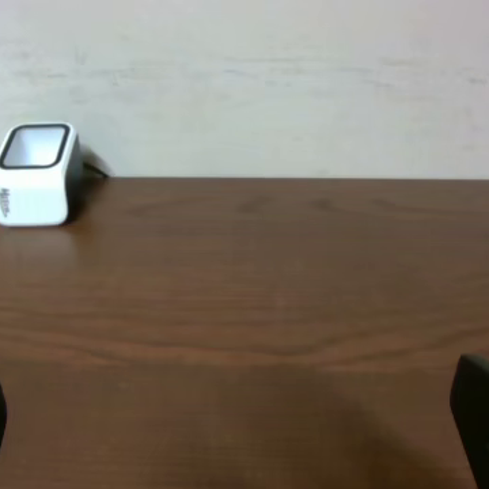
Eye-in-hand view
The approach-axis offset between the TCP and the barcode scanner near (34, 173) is 0.395 m.
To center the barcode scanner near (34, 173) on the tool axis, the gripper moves 0.202 m to the left and 0.059 m down.
